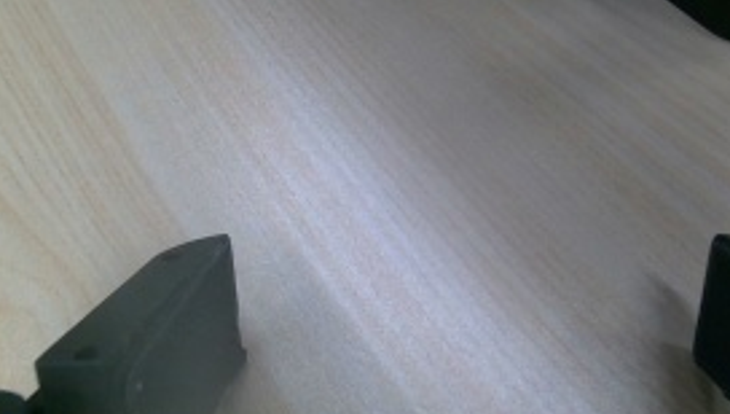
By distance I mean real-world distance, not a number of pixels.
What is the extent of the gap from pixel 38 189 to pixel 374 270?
72 mm

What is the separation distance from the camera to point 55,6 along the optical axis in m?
0.156

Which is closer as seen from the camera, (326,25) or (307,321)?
(307,321)

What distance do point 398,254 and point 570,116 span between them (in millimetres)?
49

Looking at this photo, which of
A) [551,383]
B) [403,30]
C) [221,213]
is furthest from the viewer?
[403,30]

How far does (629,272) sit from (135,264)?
9.3 cm

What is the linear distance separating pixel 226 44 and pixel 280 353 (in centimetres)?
7.8

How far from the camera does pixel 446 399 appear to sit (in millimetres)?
96

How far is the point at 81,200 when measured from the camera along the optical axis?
0.405 feet

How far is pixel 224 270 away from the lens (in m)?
0.084

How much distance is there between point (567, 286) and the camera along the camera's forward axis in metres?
0.104

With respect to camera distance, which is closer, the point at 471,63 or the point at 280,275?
the point at 280,275

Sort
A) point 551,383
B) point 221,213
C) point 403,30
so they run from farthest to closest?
point 403,30 > point 221,213 > point 551,383

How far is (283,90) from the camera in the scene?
135mm

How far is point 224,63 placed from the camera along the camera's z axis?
0.141m

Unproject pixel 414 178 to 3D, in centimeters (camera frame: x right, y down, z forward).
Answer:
(1.0, -0.6, 11.9)

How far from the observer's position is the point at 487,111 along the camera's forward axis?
0.416ft

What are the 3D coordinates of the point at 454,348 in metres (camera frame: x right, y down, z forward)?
(0.016, 0.025, 0.100)

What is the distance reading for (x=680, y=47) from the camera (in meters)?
0.132

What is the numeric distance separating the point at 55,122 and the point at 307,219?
0.063m

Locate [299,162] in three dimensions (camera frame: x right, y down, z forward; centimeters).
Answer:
(-1.3, -0.9, 12.4)

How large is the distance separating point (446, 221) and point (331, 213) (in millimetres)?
23

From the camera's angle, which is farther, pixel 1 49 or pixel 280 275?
pixel 1 49
